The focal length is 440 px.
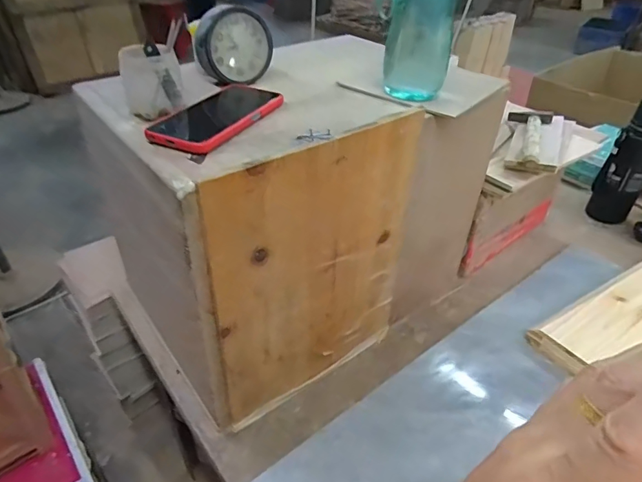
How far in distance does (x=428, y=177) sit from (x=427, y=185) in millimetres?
13

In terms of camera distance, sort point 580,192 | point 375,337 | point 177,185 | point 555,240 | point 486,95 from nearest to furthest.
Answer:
point 177,185
point 486,95
point 375,337
point 555,240
point 580,192

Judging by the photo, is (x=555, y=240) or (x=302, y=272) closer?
(x=302, y=272)

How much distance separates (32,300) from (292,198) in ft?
5.055

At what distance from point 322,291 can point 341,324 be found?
0.097 meters

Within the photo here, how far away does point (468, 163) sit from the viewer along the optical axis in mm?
629

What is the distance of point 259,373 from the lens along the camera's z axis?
1.820 feet

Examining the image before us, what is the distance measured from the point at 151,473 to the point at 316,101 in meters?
1.109

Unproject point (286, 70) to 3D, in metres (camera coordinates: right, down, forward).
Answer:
(-0.049, -0.240, 0.621)

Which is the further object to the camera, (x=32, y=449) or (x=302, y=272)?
(x=32, y=449)

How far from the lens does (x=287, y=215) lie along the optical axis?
1.454ft

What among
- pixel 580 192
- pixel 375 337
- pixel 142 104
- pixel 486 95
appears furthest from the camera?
pixel 580 192

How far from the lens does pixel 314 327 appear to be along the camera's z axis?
0.585 metres

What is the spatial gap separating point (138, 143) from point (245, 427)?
1.262ft

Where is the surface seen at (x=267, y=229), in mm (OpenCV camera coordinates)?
(-53, -11, 436)

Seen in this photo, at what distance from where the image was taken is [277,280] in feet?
1.612

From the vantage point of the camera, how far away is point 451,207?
665 millimetres

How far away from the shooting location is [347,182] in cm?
47.1

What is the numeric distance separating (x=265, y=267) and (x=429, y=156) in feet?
0.835

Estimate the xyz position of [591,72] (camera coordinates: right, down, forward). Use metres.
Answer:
(1.047, -0.655, 1.736)

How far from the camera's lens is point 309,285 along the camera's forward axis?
52.9cm

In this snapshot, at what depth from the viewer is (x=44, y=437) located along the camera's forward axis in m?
0.778
